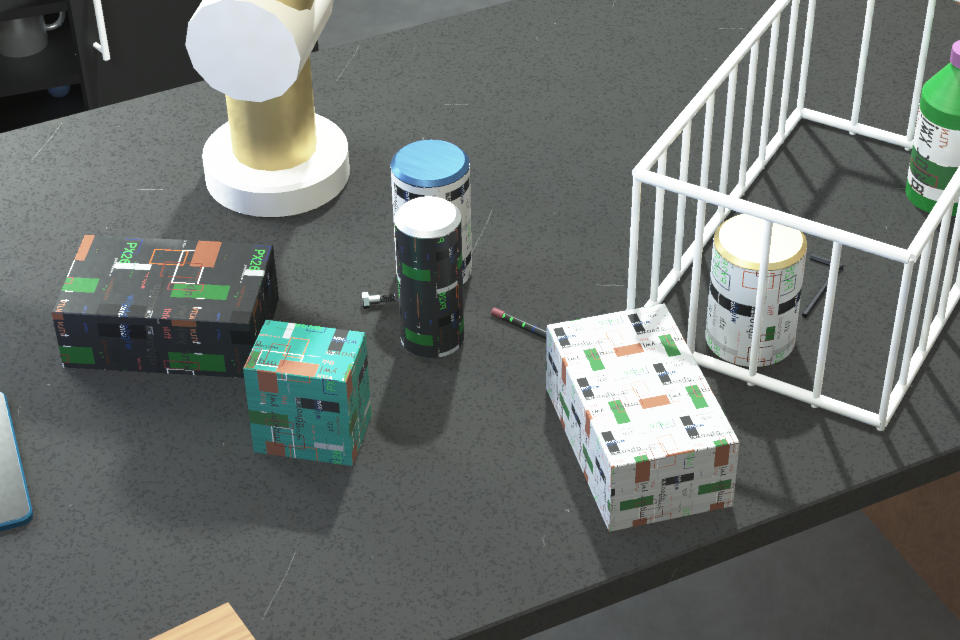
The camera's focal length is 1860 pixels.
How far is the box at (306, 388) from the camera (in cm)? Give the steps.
Physical size: about 10.5 cm
Opposite edges: (298, 458), (315, 326)
Size in pixels = sqrt((315 - 298)^2 + (458 - 326)^2) = 133 px
Depth = focal length * physical size / size in pixels = 1860 * 10.5 / 133 = 146.8 cm
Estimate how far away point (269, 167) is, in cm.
168.4
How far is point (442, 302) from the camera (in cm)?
149.8
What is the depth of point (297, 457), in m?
1.451
